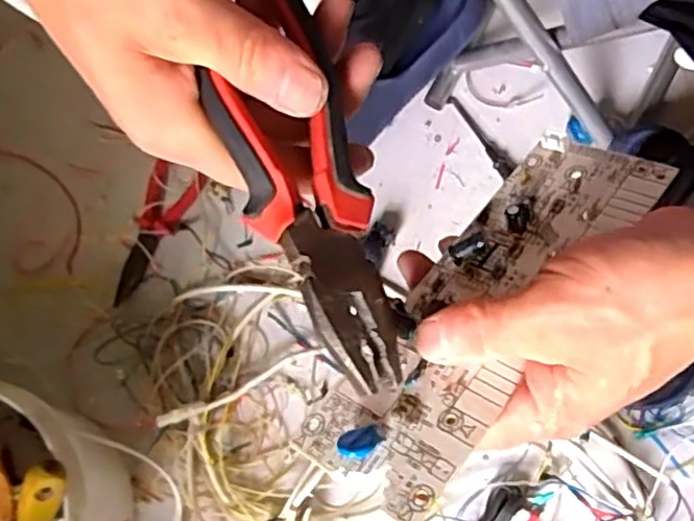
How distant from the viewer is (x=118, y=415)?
28.56 inches

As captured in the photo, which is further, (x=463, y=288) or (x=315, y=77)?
(x=463, y=288)

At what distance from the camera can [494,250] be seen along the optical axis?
30.8cm

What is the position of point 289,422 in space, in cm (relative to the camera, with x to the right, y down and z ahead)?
(-5.8, 16.5, 70.7)

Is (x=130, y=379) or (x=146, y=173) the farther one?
(x=146, y=173)

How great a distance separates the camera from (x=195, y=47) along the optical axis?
0.25 meters

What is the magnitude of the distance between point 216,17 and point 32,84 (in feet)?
2.25

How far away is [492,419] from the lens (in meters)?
0.26

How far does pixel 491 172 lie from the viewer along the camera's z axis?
75.0 centimetres

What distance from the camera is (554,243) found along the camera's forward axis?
11.74 inches

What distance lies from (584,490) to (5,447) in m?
0.57

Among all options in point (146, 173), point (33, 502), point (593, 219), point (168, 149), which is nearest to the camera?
point (168, 149)

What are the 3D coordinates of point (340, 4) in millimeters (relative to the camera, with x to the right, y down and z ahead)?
(-2, -103, 299)

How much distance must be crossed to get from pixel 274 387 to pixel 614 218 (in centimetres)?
48.5

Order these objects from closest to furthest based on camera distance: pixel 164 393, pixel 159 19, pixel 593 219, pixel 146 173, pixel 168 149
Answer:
pixel 159 19 < pixel 168 149 < pixel 593 219 < pixel 164 393 < pixel 146 173

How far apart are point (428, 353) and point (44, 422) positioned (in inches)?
16.42

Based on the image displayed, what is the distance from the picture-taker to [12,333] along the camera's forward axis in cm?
76.1

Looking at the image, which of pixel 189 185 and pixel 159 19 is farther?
pixel 189 185

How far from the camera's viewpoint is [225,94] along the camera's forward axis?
26.6 centimetres

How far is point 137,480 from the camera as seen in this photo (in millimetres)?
697

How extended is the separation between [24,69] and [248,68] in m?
0.70

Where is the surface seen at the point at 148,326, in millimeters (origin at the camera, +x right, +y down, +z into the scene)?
(-203, 70, 740)

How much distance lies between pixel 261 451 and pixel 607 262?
0.53 metres
